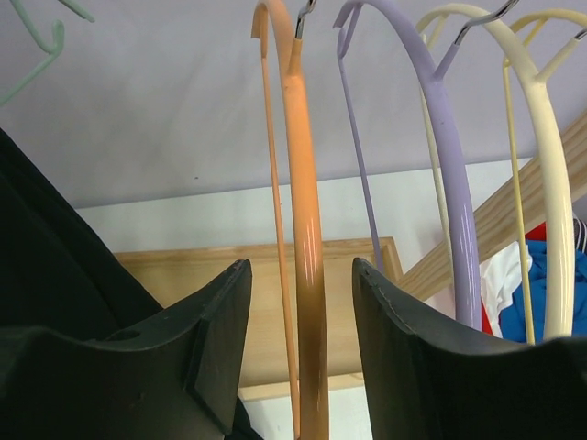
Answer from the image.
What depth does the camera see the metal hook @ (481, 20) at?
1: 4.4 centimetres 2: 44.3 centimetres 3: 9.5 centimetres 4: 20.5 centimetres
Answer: 4: 20.5 centimetres
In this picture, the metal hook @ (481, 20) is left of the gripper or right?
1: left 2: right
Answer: 2: right
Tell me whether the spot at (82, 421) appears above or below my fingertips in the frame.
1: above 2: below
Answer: 2: below
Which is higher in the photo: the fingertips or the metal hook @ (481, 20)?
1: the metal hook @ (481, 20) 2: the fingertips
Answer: 1: the metal hook @ (481, 20)
